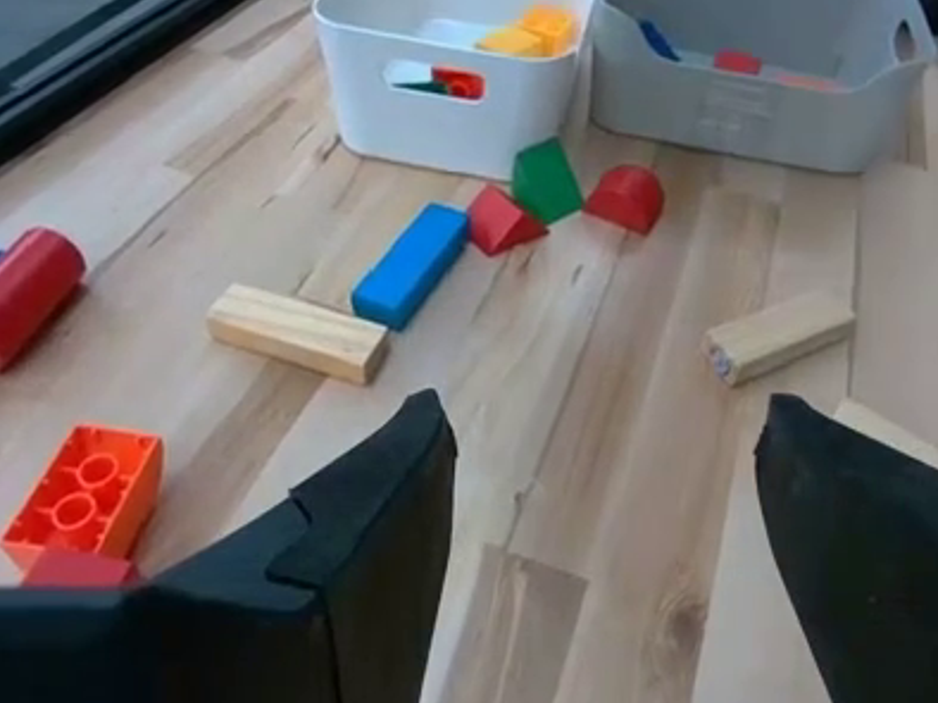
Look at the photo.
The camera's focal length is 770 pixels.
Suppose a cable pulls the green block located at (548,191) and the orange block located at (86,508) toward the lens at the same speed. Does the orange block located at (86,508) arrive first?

yes

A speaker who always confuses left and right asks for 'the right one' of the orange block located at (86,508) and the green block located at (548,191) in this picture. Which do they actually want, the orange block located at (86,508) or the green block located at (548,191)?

the orange block

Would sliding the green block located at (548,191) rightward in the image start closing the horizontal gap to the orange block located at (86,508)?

no

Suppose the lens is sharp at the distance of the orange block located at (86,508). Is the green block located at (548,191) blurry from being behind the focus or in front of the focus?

behind the focus

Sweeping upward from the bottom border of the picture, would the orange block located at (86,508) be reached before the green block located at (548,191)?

yes

